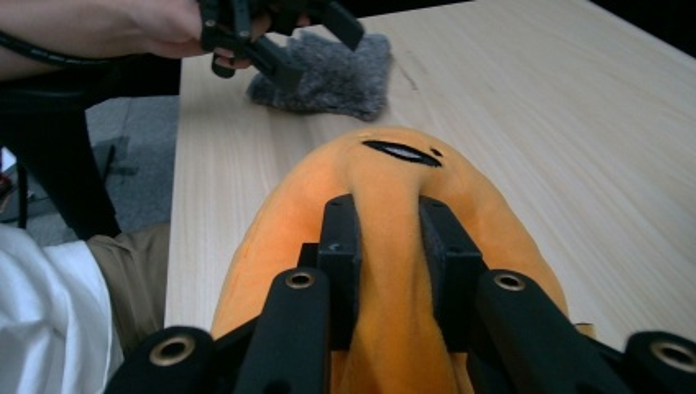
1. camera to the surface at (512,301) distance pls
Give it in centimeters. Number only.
6.4
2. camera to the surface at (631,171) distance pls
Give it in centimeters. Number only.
31.1
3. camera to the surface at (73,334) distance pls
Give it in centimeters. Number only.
27.7
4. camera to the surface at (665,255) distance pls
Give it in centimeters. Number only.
25.8
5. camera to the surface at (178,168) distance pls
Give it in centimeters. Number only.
33.6
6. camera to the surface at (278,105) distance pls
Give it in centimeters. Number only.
38.0
